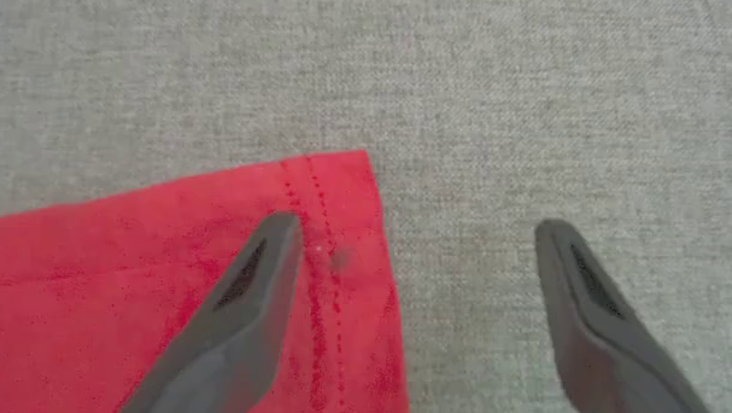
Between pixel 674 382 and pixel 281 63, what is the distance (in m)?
0.093

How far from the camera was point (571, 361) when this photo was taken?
8.5cm

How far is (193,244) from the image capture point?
0.117 m

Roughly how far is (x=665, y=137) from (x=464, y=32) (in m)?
0.048

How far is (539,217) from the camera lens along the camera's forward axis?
117 mm

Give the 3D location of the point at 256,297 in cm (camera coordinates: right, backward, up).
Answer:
(-1.5, -8.6, -1.3)

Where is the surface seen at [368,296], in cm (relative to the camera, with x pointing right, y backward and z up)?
(0.1, -11.3, -1.7)

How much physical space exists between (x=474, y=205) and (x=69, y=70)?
89 millimetres

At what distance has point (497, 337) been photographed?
11.2 cm

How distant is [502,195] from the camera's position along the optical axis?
0.118 metres

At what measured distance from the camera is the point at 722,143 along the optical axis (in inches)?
4.75

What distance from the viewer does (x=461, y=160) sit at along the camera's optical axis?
12.0cm

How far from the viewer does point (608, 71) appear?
124mm

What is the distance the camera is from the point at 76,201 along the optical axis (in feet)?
0.392

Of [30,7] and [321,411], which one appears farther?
[30,7]

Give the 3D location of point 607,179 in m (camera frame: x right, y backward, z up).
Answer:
(0.049, -0.119, 0.005)

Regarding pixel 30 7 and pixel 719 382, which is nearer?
pixel 719 382

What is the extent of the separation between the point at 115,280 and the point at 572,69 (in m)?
0.102

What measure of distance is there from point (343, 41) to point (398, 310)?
0.058 metres

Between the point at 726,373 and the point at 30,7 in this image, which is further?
the point at 30,7

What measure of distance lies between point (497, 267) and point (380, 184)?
0.092 ft
